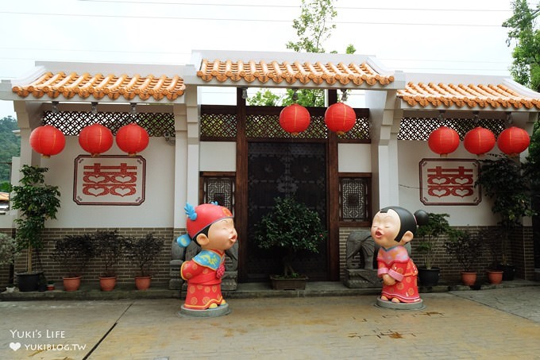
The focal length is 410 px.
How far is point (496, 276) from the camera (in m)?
7.285
